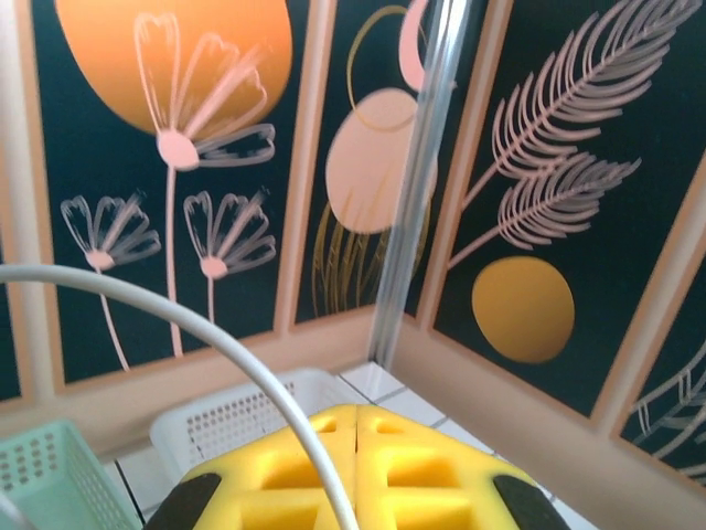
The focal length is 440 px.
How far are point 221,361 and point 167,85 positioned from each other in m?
0.409

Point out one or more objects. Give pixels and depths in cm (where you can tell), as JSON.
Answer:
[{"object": "white cable", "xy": [188, 315]}, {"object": "metal post", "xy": [425, 188], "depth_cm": 81.6}]

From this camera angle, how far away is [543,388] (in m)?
0.707

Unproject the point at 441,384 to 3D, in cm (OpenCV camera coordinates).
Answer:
(17.9, 23.0, 85.7)

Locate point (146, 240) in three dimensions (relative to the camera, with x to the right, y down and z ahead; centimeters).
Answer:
(-25.7, -3.4, 54.5)

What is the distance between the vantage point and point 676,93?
527 millimetres

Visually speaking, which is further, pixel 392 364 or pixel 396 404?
pixel 392 364

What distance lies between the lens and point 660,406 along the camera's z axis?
58.8cm

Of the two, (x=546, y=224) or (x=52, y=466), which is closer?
(x=52, y=466)

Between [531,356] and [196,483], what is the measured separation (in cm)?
73.8

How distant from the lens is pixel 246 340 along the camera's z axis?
0.714 meters

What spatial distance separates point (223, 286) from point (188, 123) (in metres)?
0.236

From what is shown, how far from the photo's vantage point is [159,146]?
514mm

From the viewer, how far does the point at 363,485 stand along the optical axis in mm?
62

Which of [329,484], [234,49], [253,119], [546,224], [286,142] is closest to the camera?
[329,484]

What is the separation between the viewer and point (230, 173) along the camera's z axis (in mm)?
587

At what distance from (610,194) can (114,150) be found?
635 mm

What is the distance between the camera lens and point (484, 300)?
77.0 cm
